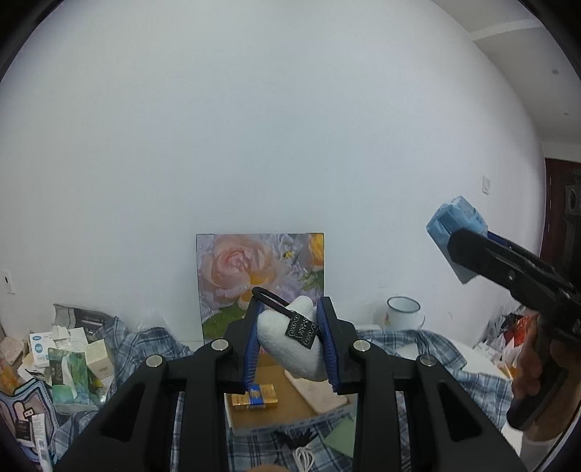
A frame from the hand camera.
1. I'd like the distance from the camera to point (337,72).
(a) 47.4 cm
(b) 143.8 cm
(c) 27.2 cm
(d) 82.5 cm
(a) 47.4 cm
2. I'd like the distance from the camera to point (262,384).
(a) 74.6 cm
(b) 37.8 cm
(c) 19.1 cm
(b) 37.8 cm
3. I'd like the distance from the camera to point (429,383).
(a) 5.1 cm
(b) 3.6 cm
(a) 5.1 cm
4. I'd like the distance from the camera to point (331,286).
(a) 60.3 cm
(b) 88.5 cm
(a) 60.3 cm
